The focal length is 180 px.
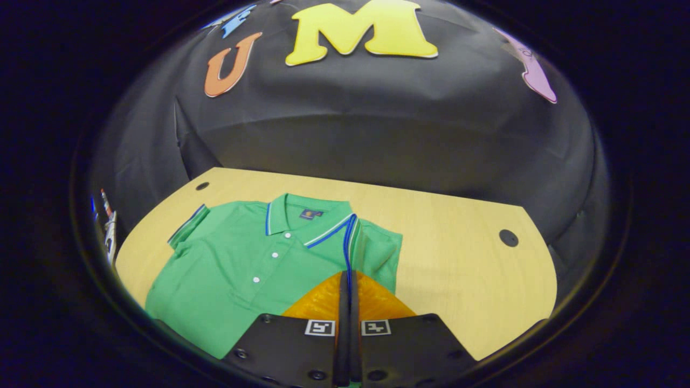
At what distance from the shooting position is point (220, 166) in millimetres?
534

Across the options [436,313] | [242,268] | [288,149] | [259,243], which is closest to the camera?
[436,313]

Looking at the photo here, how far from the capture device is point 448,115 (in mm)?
264

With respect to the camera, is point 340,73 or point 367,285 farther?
point 340,73

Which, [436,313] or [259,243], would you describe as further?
[259,243]

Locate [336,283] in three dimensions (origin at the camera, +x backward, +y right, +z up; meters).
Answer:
(-0.117, -0.008, -0.073)

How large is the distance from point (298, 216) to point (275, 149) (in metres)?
0.251

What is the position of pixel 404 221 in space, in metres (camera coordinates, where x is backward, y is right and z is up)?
(-0.302, 0.105, -0.047)

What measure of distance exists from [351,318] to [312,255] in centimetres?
17.1

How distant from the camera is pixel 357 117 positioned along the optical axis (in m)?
0.328

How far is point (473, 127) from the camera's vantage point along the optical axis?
0.259 metres

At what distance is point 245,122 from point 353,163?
34.5cm

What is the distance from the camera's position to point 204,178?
47.8 centimetres

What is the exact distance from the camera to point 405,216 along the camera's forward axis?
12.38 inches

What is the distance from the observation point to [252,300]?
6.05 inches

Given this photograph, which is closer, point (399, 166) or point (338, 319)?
point (338, 319)

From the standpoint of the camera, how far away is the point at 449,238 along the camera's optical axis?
254mm

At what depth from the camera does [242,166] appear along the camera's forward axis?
505 millimetres

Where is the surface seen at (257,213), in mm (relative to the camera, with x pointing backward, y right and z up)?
(-317, -182, -33)

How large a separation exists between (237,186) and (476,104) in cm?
62.9

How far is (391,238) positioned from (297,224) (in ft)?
0.535

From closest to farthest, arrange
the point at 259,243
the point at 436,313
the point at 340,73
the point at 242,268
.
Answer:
the point at 436,313 → the point at 242,268 → the point at 259,243 → the point at 340,73

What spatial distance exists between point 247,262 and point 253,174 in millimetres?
369
